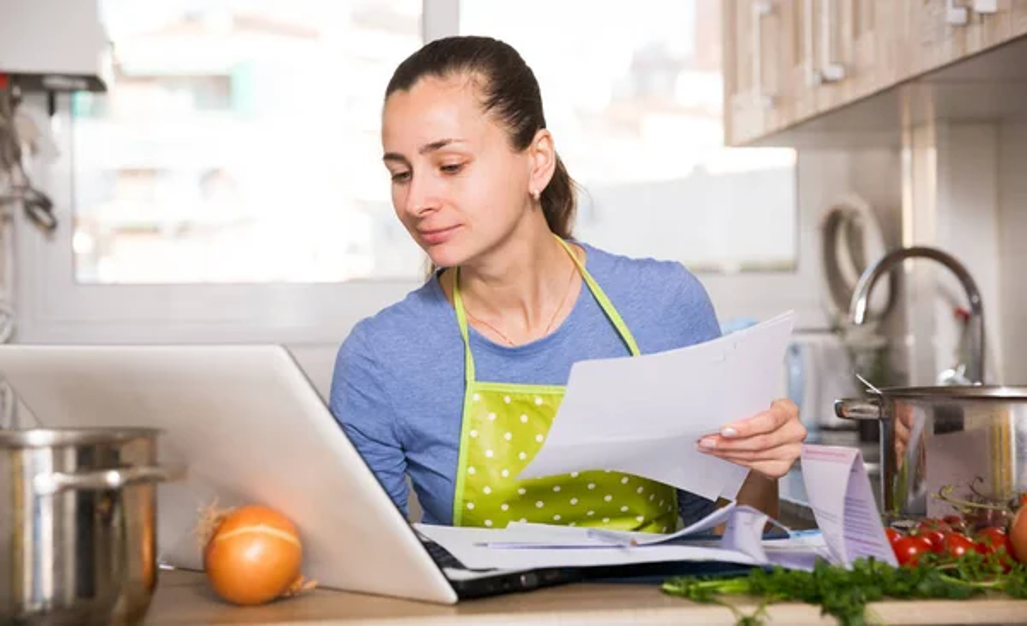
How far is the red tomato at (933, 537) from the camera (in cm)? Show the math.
Edge pixels: (917, 531), (951, 531)
Real size ≈ 2.8 cm
Apparent size = 951 - 917 = 34 px
Focal length ≈ 1300 px
Depth = focal length × real size / apparent size = 1300 × 2.8 / 34 = 107.1 cm
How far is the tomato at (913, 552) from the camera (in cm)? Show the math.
Edge pixels: (892, 546), (931, 546)
Real size ≈ 3.1 cm
Apparent size = 931 - 892 = 39 px
Depth = focal length × real size / apparent size = 1300 × 3.1 / 39 = 103.3 cm
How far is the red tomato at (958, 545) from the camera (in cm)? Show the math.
Edge pixels: (943, 544), (977, 544)
Real size ≈ 2.7 cm
Apparent size = 977 - 943 = 34 px
Depth = focal length × real size / apparent size = 1300 × 2.7 / 34 = 103.2 cm
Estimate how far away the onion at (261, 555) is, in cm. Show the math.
Edge pixels: (203, 555), (303, 555)
Real size ≈ 7.3 cm
Apparent size = 303 - 203 = 100 px
Depth = focal length × real size / apparent size = 1300 × 7.3 / 100 = 94.9 cm
